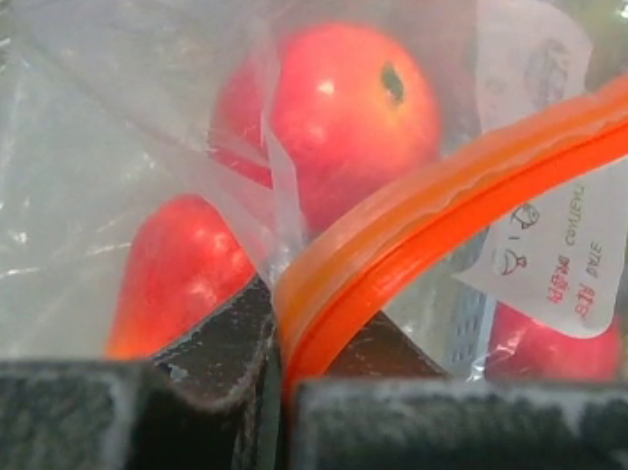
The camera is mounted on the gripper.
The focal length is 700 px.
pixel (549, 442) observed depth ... 3.5 cm.
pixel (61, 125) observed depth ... 40.6 cm.
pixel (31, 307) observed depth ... 38.3 cm.
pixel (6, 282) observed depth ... 39.0 cm.
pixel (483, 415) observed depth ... 3.6 cm.
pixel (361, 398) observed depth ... 3.7 cm.
